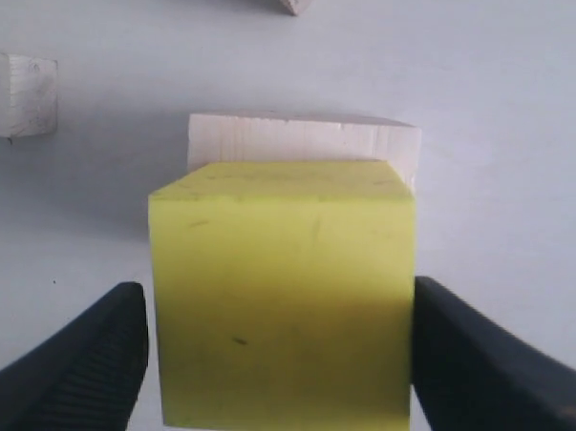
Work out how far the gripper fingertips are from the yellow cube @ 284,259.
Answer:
2.7 centimeters
